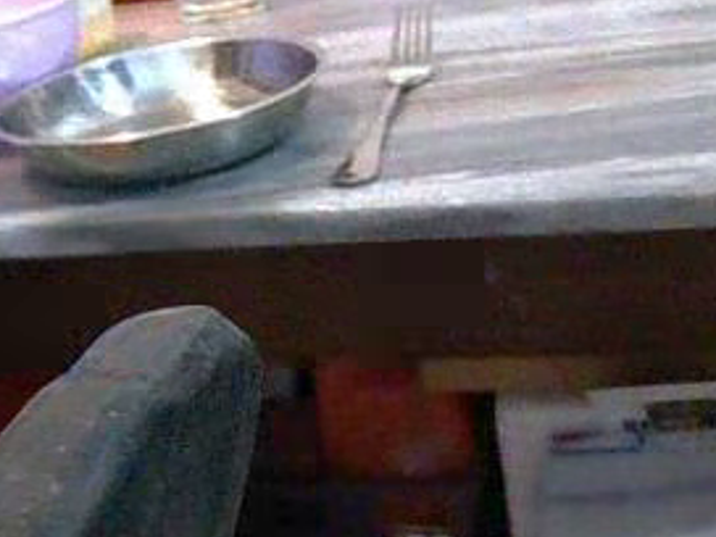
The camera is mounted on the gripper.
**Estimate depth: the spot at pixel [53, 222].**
46.8 centimeters

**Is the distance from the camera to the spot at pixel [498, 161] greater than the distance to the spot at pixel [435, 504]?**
no

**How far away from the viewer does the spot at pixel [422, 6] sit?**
71.0 centimeters

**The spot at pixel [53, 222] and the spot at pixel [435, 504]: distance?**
71.5 centimeters

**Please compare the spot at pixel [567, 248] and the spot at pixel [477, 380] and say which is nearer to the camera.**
the spot at pixel [567, 248]

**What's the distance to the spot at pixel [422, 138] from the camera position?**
48.8 centimeters

